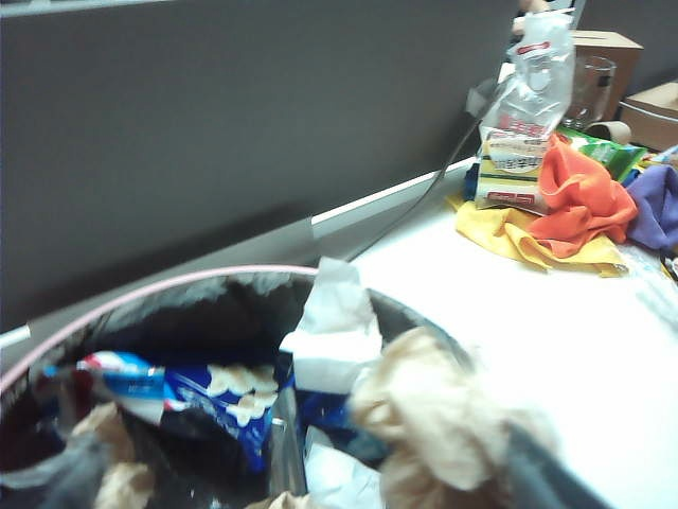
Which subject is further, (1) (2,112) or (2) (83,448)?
(1) (2,112)

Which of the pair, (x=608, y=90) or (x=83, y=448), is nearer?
(x=83, y=448)

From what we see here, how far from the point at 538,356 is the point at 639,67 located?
2.867 ft

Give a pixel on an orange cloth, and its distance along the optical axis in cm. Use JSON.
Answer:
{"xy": [577, 195], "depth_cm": 72.0}

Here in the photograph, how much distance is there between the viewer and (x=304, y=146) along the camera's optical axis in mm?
659

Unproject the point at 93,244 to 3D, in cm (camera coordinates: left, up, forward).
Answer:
(29.0, 1.3, 55.1)

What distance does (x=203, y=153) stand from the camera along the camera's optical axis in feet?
1.873

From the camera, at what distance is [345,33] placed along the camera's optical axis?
1.969ft

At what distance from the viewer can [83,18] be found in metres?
0.426

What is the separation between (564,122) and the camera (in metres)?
0.827

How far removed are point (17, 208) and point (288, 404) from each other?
0.416 m

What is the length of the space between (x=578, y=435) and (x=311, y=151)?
47.4cm

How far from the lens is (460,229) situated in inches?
30.50

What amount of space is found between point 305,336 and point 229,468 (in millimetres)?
77

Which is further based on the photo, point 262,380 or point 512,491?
point 262,380

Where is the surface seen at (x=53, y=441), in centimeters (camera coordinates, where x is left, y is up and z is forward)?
(13.6, -8.6, 22.3)

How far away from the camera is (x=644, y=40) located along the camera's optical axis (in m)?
1.058

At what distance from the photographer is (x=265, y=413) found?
0.881 feet
